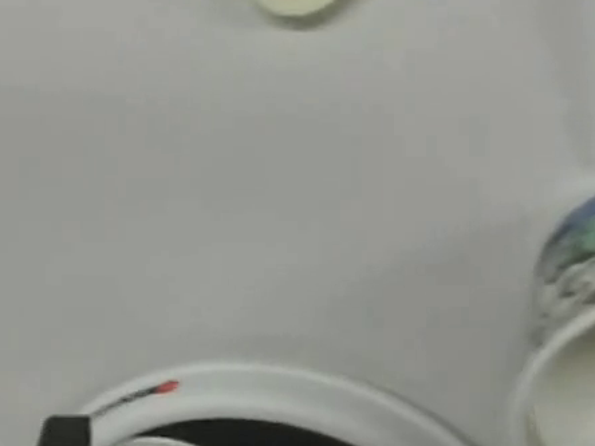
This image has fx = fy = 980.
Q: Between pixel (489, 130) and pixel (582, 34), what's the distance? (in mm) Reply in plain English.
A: Somewhere around 41 mm.
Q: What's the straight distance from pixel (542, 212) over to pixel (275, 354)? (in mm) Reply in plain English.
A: It comes to 115 mm.
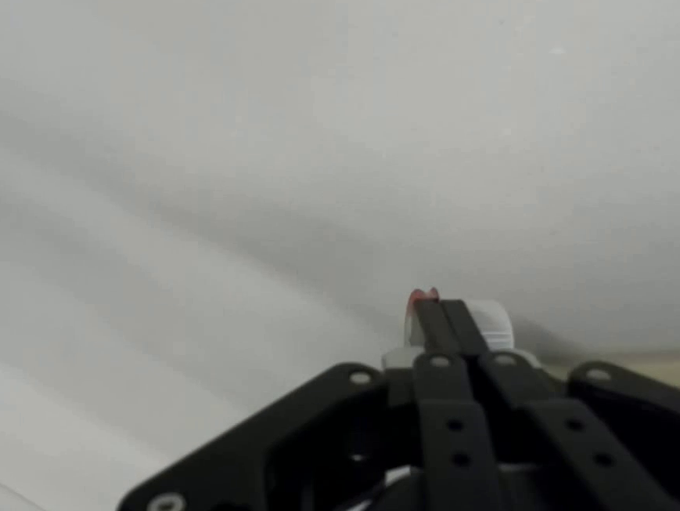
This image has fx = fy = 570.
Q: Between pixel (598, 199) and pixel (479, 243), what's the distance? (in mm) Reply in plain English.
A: Somewhere around 48 mm.
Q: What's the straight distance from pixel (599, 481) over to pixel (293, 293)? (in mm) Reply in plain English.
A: It comes to 217 mm.
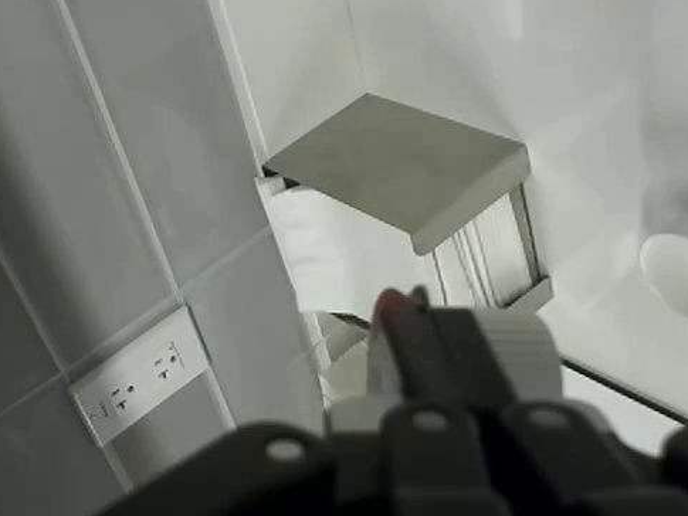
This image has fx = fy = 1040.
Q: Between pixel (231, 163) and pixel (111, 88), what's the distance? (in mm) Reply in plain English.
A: Somewhere around 125 mm.
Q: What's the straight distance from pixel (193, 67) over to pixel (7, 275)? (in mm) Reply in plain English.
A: It comes to 195 mm.
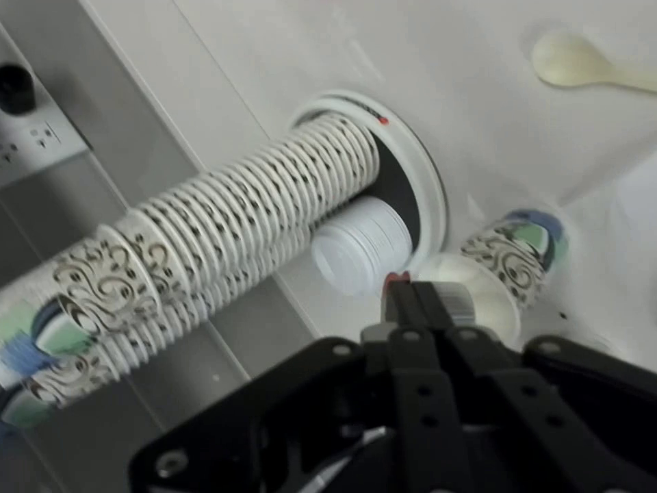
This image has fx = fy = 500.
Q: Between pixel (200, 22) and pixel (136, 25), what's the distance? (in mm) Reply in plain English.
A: Somewhere around 156 mm.
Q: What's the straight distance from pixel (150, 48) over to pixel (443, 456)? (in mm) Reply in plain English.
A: It comes to 799 mm.
